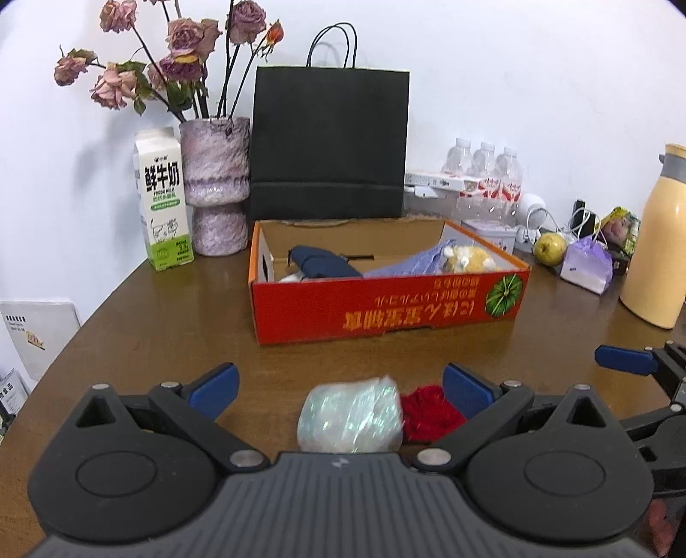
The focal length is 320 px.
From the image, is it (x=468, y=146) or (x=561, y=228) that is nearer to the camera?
(x=468, y=146)

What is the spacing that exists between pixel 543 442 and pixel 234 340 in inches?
12.29

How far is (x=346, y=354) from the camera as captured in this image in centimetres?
31.1

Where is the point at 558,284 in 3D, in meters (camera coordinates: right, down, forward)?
(0.397, -0.003, 0.486)

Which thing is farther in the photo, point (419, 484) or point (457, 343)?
point (457, 343)

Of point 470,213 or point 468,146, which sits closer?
point 468,146

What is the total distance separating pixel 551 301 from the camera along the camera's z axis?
0.425 m

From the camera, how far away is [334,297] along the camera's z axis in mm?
302

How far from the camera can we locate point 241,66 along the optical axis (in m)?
0.492

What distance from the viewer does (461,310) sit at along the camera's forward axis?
348mm

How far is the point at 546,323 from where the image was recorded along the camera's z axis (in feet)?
1.203

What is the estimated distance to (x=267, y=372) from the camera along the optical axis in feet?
0.927

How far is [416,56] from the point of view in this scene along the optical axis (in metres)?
0.516

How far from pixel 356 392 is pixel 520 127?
721 mm

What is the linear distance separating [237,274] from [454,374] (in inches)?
16.15

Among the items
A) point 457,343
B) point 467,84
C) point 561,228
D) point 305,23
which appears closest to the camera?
point 457,343

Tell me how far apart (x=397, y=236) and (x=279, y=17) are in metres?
0.498

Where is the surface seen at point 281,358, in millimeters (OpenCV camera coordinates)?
(-58, 70, 301)

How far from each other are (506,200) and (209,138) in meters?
0.601

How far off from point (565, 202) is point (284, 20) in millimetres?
803

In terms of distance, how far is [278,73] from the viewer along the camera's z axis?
427mm

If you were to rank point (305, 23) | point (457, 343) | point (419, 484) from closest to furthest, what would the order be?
point (419, 484) < point (457, 343) < point (305, 23)

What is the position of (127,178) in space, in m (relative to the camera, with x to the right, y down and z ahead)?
(-0.462, -0.234, 0.555)
